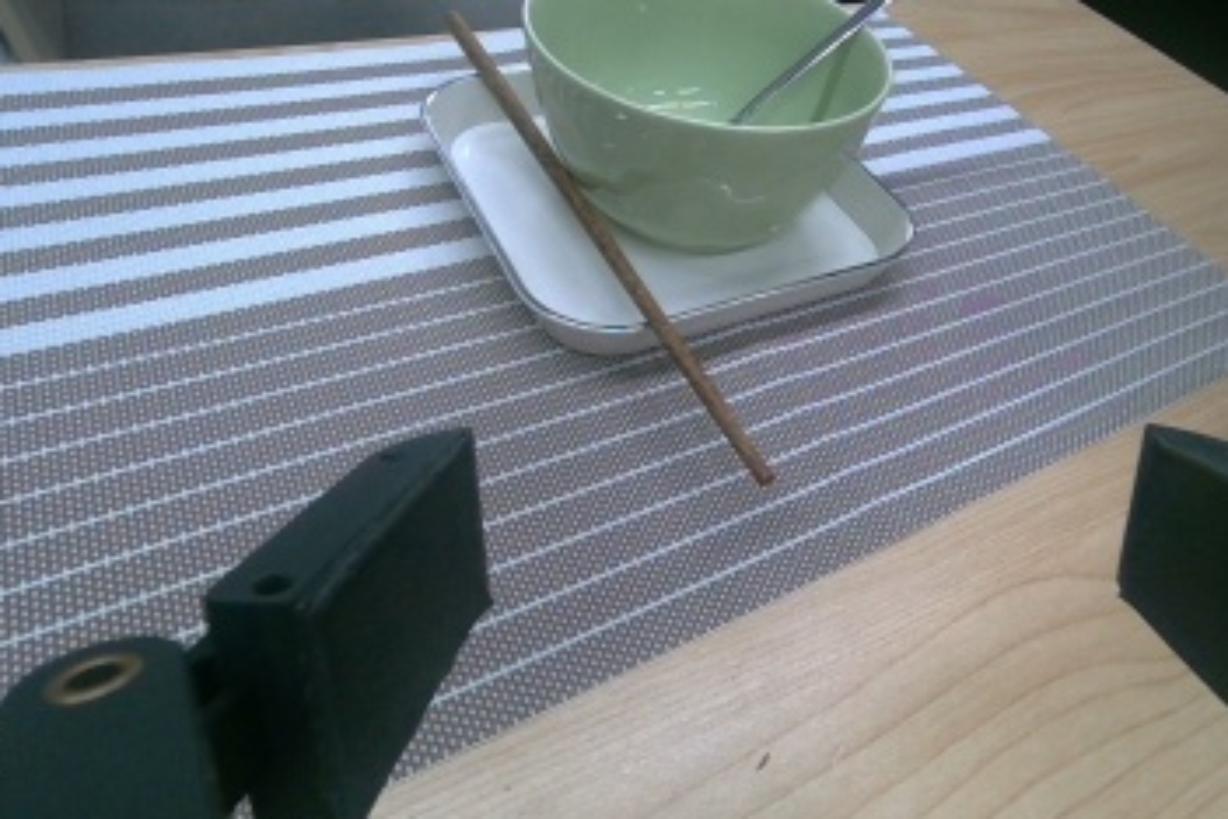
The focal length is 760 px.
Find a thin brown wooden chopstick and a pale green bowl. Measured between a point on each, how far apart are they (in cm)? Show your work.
Thin brown wooden chopstick: pixel (505, 96), depth ≈ 28.3 cm
Pale green bowl: pixel (645, 64), depth ≈ 29.0 cm
Gap across the image ≈ 5.4 cm
Depth gap = 29.0 − 28.3 = 0.7 cm
Straight-line distance = √(gap across the image² + depth gap²) = √(5.4² + 0.7²) = 5.4 cm
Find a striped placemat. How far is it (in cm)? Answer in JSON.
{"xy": [253, 316], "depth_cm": 22.5}
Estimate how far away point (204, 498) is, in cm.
18.7
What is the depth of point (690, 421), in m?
0.229
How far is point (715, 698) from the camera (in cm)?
17.8
